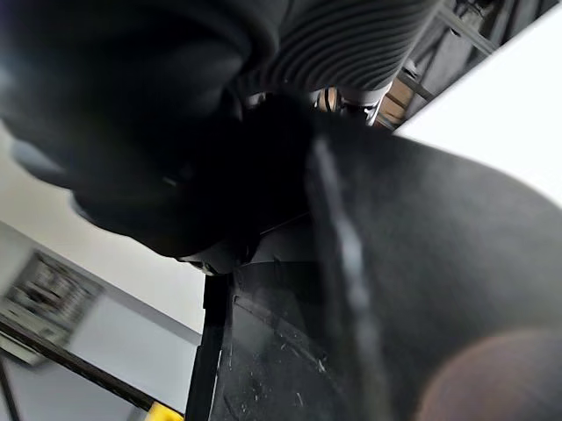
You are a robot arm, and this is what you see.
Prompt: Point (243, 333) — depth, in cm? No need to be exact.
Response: approximately 9 cm

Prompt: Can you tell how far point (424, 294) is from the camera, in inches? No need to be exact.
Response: approximately 2 in

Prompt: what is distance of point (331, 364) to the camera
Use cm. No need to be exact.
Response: approximately 6 cm

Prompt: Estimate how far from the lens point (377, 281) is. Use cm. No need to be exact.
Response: approximately 6 cm

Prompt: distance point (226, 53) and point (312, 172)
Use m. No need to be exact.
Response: approximately 0.04 m

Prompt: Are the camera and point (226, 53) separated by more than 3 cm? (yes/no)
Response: yes

